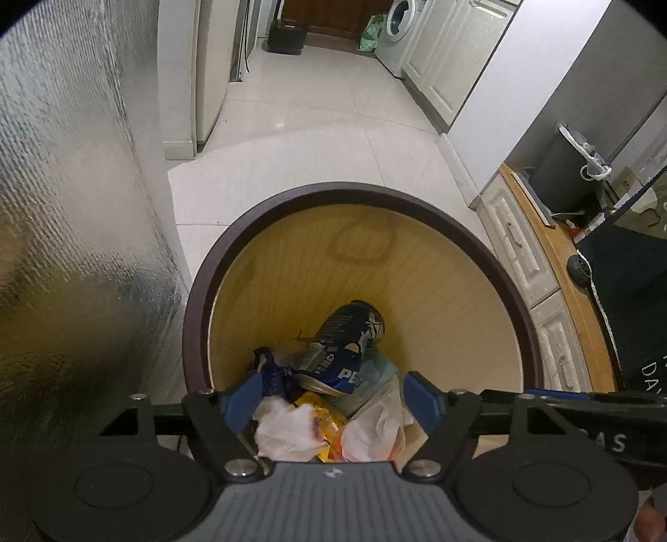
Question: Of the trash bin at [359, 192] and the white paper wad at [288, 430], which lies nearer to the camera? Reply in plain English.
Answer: Between the trash bin at [359, 192] and the white paper wad at [288, 430], the lens is nearest to the trash bin.

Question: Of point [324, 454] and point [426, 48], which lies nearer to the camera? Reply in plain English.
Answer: Between point [324, 454] and point [426, 48], the lens is nearest to point [324, 454].

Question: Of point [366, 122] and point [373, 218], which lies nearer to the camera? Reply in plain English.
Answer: Between point [366, 122] and point [373, 218], the lens is nearest to point [373, 218].

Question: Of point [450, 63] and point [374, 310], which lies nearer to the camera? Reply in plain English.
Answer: Between point [450, 63] and point [374, 310], the lens is nearest to point [374, 310].

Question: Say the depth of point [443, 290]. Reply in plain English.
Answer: Looking through the camera, point [443, 290] is about 11.2 inches away.

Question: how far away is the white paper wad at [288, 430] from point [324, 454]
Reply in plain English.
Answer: The 3D distance between point [324, 454] and the white paper wad at [288, 430] comes to 1.8 inches.

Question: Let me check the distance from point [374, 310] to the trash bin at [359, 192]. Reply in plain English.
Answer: The trash bin at [359, 192] lies at a distance from point [374, 310] of about 5.6 inches.

